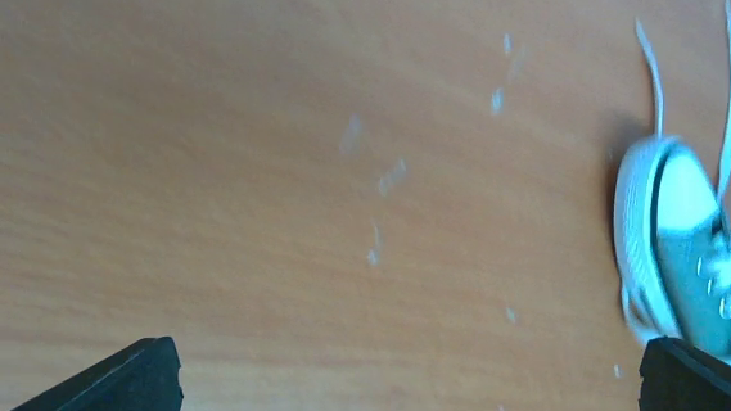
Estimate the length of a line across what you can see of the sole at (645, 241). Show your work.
Actual size ≈ 10.6 cm
Opposite edges: (644, 139), (647, 308)
Apparent size = √((647 − 644)² + (308 − 139)²) = 169 px
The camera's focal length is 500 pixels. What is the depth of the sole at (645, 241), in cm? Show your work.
Distance from the camera = focal length × actual size ÷ apparent size = 500 × 10.6 ÷ 169 = 31.4 cm
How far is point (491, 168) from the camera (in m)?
0.284
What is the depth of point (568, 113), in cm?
32.2
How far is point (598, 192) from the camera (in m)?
0.327
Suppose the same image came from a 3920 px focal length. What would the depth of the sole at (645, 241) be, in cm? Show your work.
Distance from the camera = focal length × actual size ÷ apparent size = 3920 × 10.6 ÷ 169 = 245.9 cm
